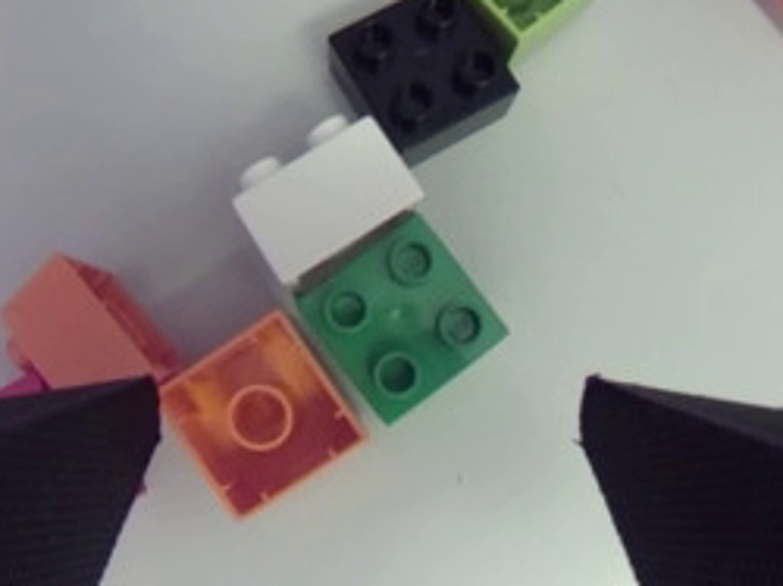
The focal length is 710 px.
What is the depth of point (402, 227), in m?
0.14
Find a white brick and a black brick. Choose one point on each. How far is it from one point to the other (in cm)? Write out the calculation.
White brick: at (330, 192), depth ~ 13.4 cm
Black brick: at (424, 61), depth ~ 15.3 cm
Offset in the image plane ~ 3.5 cm
Depth offset = 15.3 - 13.4 = 1.9 cm
Total distance = sqrt(offset in the image plane**2 + depth offset**2) = sqrt(3.5**2 + 1.9**2) = 4.0 cm
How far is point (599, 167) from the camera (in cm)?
16.9
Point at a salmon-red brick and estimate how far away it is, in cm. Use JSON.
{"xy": [86, 321], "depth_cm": 12.8}
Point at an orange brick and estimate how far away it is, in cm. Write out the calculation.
Pixel: (258, 412)
Opposite edges: (214, 349), (302, 479)
Span in pixels = sqrt((302 - 214)**2 + (479 - 349)**2) = 157 px
Actual span ~ 3.1 cm
Distance from the camera = focal length * actual span / span in pixels = 710 * 3.1 / 157 = 14.0 cm
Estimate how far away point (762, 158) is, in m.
0.17
